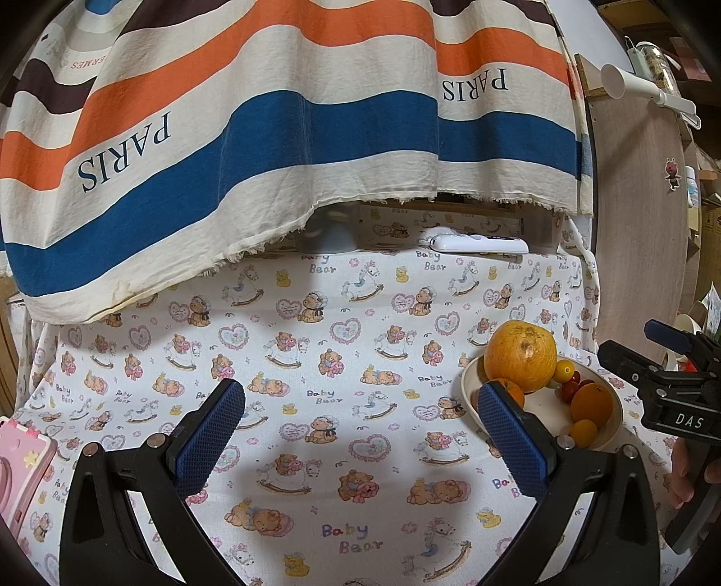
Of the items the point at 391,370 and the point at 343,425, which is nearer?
the point at 343,425

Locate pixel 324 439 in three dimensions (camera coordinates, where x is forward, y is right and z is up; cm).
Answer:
(22.5, -3.1, -12.5)

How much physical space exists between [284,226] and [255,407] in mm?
191

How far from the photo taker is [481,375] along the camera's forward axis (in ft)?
0.95

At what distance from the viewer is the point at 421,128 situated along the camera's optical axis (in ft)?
0.73

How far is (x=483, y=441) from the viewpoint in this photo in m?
0.21

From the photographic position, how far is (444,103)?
11.99 inches

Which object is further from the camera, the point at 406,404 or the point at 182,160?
the point at 406,404

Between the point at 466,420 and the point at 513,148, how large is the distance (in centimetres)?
31.3

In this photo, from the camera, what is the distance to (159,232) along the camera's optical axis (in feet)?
0.65

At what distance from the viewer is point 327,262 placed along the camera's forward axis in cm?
30.0

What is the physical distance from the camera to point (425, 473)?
0.18 meters

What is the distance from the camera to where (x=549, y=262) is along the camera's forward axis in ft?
1.20

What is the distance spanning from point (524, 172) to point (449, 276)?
0.17 m

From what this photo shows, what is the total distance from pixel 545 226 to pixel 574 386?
268mm

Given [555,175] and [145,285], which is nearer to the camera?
[145,285]

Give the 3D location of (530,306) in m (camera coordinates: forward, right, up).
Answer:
(0.382, 0.275, -0.009)
